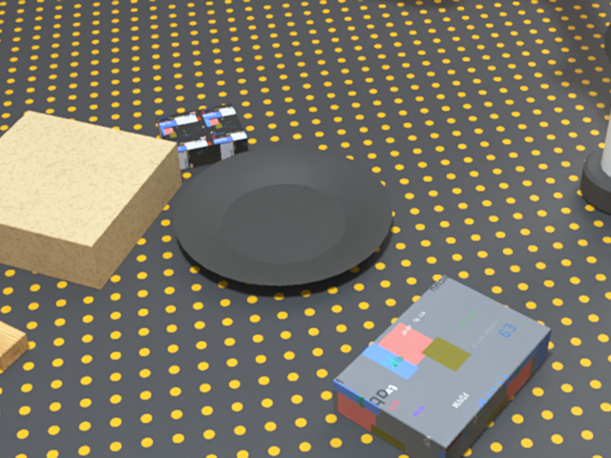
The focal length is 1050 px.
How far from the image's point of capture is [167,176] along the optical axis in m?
1.124

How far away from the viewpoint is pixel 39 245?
1030 mm

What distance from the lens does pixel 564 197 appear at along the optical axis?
1.130 metres

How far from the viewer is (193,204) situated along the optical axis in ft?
3.651

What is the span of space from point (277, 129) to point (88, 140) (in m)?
0.229

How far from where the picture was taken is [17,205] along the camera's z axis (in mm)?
1052

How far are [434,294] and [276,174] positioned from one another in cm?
27.5

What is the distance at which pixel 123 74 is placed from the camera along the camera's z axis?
4.406 ft

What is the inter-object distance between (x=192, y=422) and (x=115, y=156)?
33.4cm

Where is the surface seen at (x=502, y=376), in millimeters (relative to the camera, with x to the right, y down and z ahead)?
(167, 125, 887)

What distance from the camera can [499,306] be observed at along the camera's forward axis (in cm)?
95.0

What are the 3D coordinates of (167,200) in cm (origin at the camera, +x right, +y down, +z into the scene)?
(-14.9, -3.0, 113.8)

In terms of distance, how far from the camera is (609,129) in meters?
1.077

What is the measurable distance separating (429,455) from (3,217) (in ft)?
1.580

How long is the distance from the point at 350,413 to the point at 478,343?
12.8 cm

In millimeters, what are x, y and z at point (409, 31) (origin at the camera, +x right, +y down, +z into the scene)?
(139, -266, 1409)

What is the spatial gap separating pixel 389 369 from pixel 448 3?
72.7 centimetres

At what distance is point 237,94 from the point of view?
1300mm
